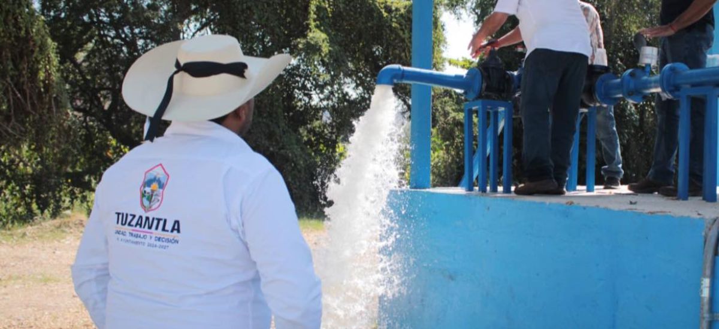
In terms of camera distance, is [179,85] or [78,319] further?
[78,319]

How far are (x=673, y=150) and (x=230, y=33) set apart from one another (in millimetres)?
10182

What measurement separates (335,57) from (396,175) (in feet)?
29.1

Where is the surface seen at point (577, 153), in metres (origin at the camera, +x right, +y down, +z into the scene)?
(1.18, -0.06, 3.70)

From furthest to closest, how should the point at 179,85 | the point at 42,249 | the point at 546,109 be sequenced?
1. the point at 42,249
2. the point at 546,109
3. the point at 179,85

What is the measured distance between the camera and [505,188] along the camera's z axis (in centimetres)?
326

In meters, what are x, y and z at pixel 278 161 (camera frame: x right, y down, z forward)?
(-1.53, -0.05, 12.95)

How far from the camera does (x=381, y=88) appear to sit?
374 centimetres

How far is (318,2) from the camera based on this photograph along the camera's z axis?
43.3ft

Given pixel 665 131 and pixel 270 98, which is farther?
pixel 270 98

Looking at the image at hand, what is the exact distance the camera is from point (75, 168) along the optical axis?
1288cm

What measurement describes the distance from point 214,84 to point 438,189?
7.83ft

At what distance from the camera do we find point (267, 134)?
12719 millimetres

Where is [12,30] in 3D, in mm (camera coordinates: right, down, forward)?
(-4520, -1743, 8898)

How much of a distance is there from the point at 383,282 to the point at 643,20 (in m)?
11.1

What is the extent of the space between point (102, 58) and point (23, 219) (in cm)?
340

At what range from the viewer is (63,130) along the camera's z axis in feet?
33.6

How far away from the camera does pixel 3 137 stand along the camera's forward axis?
9.65m

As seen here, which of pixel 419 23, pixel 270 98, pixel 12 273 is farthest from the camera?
pixel 270 98

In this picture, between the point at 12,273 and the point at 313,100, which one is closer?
the point at 12,273

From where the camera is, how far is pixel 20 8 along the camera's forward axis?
356 inches

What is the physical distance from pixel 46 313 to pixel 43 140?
16.6ft

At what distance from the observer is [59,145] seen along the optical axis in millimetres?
10367
